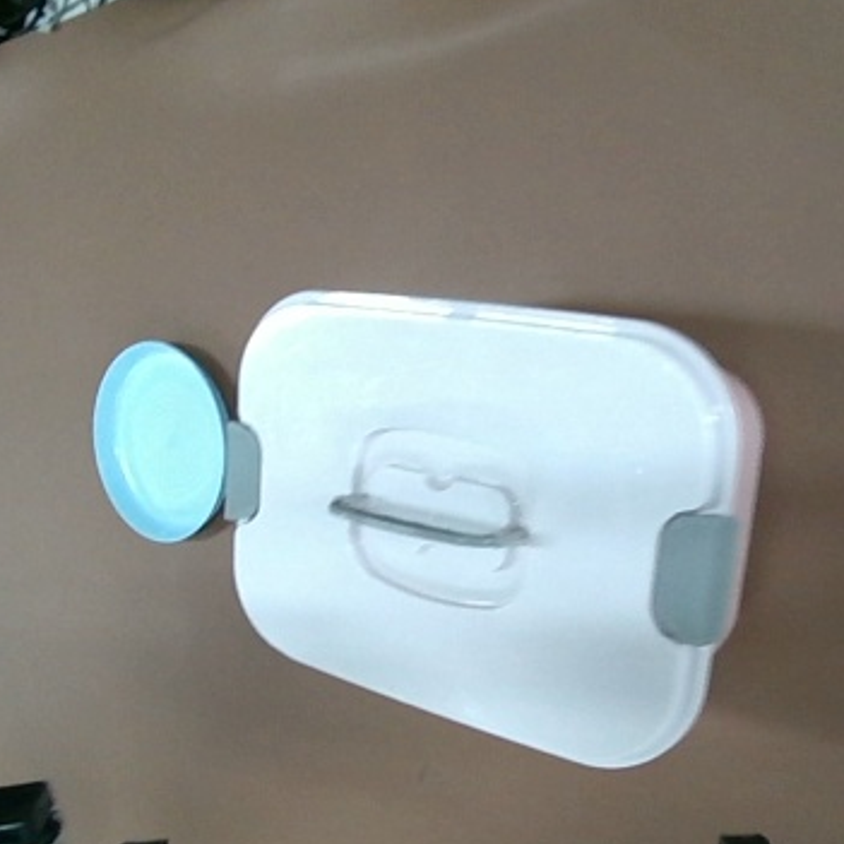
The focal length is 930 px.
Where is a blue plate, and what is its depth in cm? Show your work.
Pixel: (159, 417)
Edges: (161, 342), (161, 542)
Span in the image = 542 - 342 = 200 px
Real span ≈ 18.5 cm
Distance from the camera = focal length × real span / span in the image = 930 × 18.5 / 200 = 86.0 cm
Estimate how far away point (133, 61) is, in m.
0.825
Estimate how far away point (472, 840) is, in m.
0.746
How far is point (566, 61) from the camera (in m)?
0.612
